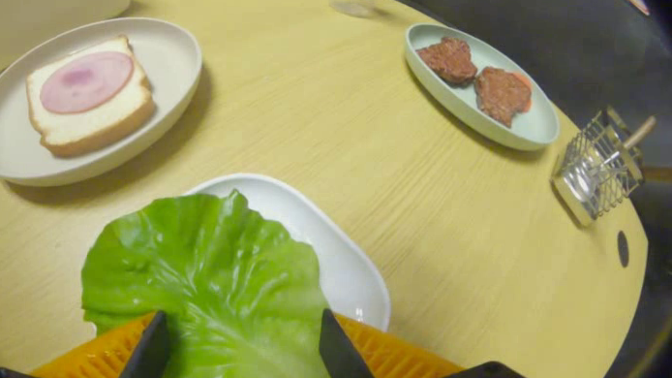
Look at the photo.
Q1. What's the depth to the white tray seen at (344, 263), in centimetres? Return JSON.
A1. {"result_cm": 17.2}

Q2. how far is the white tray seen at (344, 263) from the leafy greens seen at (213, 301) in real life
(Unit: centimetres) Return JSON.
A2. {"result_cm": 7.4}

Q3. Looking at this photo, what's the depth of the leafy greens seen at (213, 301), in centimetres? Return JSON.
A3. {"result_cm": 13.3}

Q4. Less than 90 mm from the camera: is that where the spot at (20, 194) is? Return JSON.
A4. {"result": false}

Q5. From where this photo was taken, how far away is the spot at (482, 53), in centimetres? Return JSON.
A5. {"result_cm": 36.8}

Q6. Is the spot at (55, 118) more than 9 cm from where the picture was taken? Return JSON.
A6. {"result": true}

